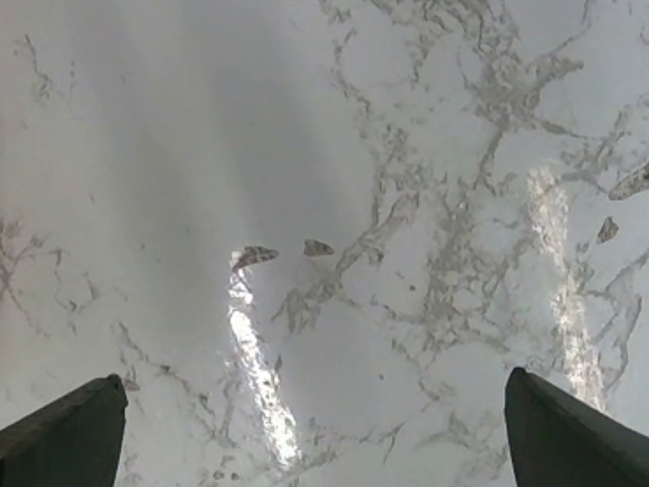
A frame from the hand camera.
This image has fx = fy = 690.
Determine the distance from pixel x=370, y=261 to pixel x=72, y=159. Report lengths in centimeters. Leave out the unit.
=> 9.8
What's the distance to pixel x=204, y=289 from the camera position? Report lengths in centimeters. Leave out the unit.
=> 22.2
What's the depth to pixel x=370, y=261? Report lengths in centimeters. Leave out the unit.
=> 22.1
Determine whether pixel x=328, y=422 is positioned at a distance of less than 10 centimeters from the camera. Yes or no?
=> no
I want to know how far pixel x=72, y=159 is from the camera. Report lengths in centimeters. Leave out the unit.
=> 21.5
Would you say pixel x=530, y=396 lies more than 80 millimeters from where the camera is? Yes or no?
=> yes
